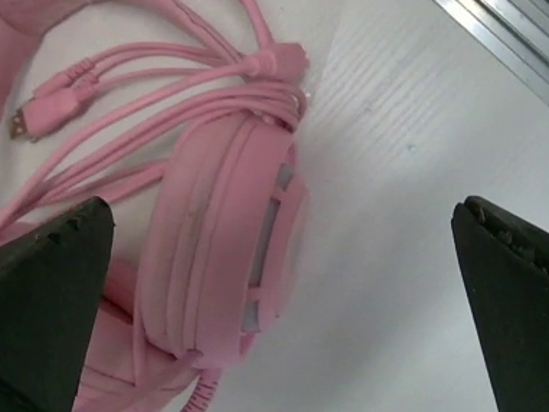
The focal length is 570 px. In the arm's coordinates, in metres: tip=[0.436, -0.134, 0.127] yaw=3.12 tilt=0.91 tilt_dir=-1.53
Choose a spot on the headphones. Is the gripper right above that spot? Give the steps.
Headphones: at (182, 319)
Going straight down, the gripper lands at: (298, 195)
Offset right in the image ≈ -0.039 m
Offset up in the image ≈ -0.041 m
Image right, in the arm's axes = (cos(yaw), sin(yaw)) = (cos(3.12), sin(3.12)) = (-1.000, 0.022)
Image up, in the arm's axes = (-sin(yaw), cos(yaw)) = (-0.022, -1.000)
Move = offset right × image right + offset up × image up = -0.039 × (-1.000, 0.022) + (-0.041) × (-0.022, -1.000) = (0.040, 0.040) m
Goal = tip + move = (0.436, -0.134) + (0.040, 0.040) = (0.476, -0.094) m
Distance to move = √(0.040² + 0.040²) = 0.057 m
Lined up (within 0.02 m)? 0.057 ≥ 0.02, so no
